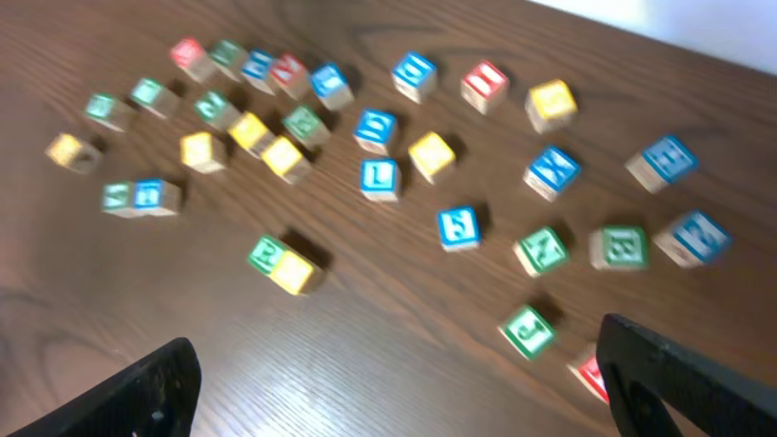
- When the B-sided cube @ (668, 162) is spotted before the yellow cube @ (432, 157) during a straight side-to-side glance across the photo, toward which side, left or right, is the glance moving?
- Left
- Would denying that the B-sided cube @ (668, 162) is to the left of the yellow cube @ (432, 157) be a mistake?
- No
